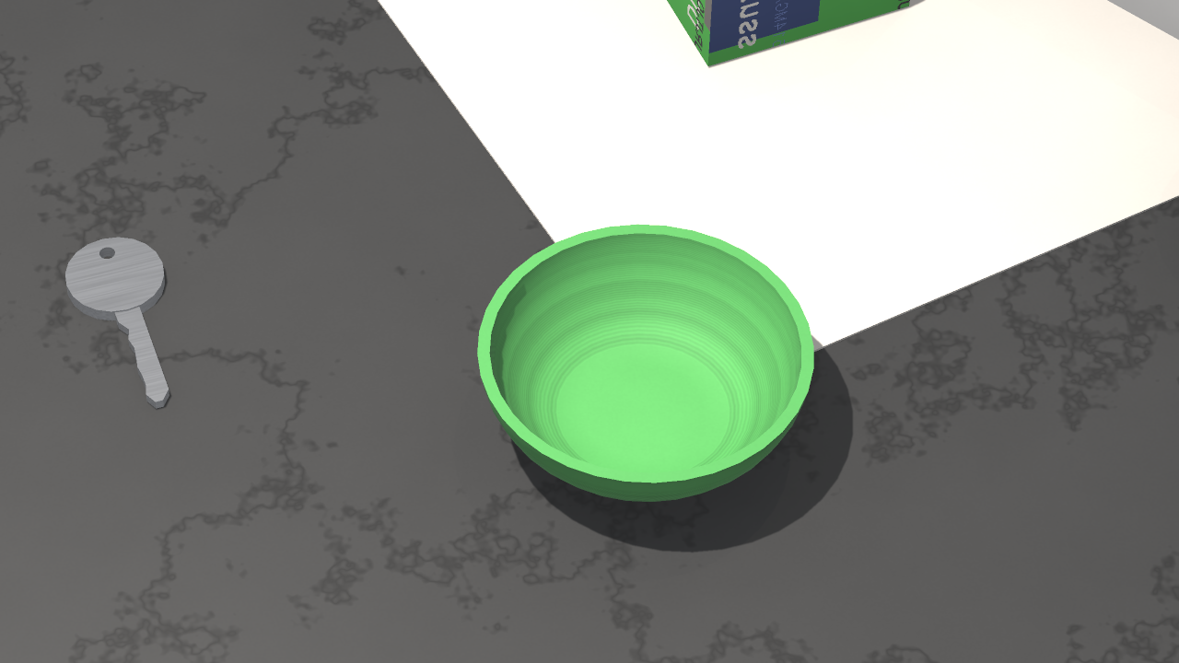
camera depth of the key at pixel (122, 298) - 98 cm
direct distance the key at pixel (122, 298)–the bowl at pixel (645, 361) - 13 cm
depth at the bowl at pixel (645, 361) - 97 cm
